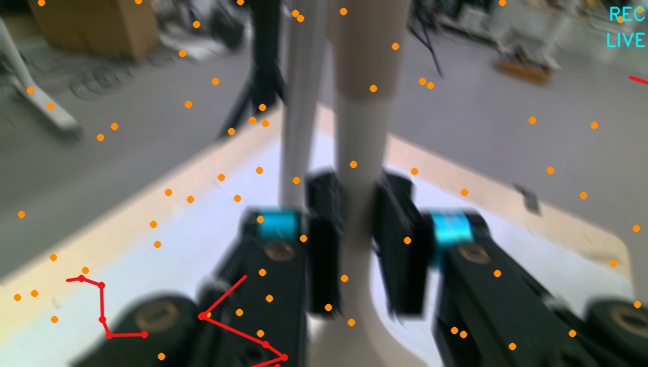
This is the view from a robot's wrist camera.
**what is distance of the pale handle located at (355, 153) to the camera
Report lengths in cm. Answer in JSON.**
{"answer_cm": 9.4}

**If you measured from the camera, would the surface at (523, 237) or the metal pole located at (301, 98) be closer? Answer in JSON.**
{"answer": "metal pole located at (301, 98)"}

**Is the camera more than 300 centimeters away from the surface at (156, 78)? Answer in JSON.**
{"answer": false}

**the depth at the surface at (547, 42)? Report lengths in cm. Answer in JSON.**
{"answer_cm": 276.5}

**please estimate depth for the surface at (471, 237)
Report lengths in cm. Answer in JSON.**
{"answer_cm": 7.8}

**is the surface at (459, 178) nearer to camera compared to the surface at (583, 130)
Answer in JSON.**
{"answer": true}

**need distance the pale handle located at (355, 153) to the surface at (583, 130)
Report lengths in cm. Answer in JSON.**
{"answer_cm": 253.9}

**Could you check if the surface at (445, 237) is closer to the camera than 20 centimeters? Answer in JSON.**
{"answer": true}

